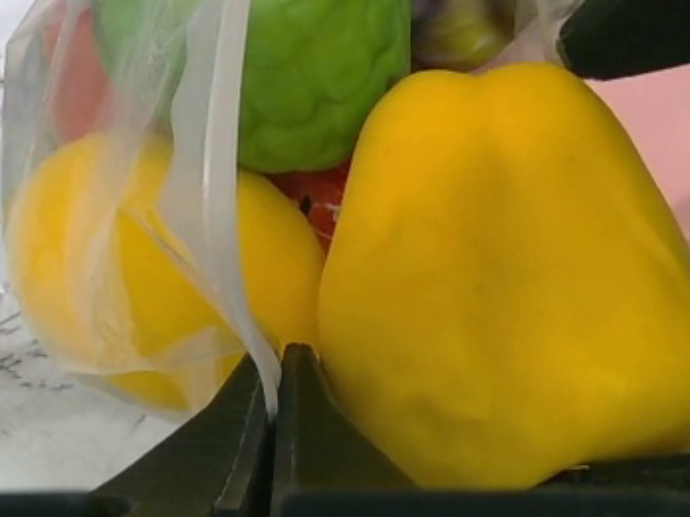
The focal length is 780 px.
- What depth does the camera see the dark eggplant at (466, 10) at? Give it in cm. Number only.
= 19.3
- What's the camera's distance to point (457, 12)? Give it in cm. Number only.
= 19.4
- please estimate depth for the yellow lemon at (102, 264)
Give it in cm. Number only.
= 16.8
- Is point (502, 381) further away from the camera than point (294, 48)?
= No
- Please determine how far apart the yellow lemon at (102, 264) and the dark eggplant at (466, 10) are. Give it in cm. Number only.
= 10.7
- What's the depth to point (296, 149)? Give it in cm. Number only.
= 17.2
